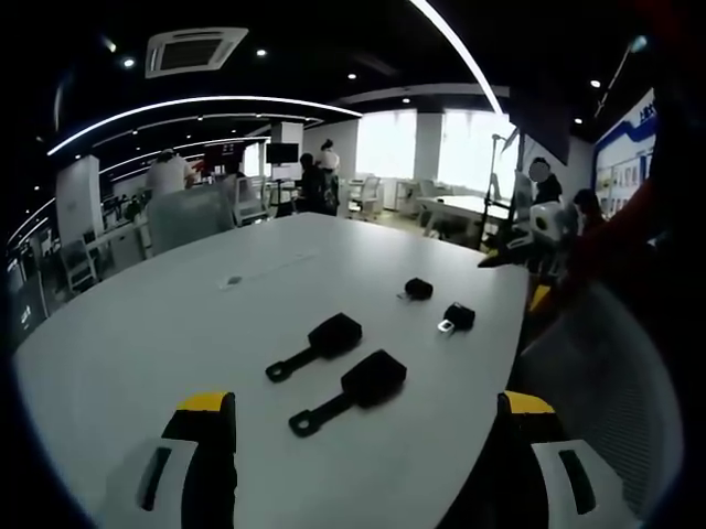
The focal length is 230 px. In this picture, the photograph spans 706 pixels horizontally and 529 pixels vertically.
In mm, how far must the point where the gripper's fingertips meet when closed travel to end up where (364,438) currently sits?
150

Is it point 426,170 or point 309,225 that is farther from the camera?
point 426,170

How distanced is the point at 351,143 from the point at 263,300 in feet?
19.946

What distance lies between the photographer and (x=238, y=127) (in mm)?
5147

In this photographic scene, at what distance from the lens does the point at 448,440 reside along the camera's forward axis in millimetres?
205

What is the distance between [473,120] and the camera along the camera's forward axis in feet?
11.516

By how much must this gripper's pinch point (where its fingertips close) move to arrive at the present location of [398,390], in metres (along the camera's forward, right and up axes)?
(0.159, 0.041, -0.084)

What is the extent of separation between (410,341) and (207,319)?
37.7 cm

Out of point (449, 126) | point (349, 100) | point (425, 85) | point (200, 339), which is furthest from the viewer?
point (349, 100)

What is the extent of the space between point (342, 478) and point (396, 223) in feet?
13.891

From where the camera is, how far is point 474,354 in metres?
0.330

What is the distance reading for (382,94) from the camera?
12.662ft

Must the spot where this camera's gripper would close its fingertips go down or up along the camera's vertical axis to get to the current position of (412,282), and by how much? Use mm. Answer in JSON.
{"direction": "up", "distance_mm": 54}

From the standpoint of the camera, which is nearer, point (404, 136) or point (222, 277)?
point (222, 277)

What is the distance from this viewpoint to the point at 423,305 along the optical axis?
45.1cm

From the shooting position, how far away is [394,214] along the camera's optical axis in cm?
497.1

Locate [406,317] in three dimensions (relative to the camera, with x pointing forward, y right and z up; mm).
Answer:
(415, 77, -68)

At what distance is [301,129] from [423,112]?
3.549m

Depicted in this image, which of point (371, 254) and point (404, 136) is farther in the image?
point (404, 136)

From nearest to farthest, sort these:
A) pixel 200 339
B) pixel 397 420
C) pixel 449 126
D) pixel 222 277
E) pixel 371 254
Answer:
pixel 397 420, pixel 200 339, pixel 222 277, pixel 371 254, pixel 449 126

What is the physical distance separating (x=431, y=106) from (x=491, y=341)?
17.576 ft

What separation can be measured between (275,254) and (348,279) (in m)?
0.277

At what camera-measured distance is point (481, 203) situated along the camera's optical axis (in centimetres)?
265.6

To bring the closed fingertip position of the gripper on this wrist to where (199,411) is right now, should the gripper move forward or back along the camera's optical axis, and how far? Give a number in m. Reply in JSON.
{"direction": "back", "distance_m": 0.052}

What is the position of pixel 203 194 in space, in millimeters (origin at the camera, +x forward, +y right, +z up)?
(902, -803, 431)

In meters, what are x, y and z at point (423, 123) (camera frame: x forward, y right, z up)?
(4.134, 1.289, 3.428)

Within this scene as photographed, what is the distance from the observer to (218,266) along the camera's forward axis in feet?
1.900
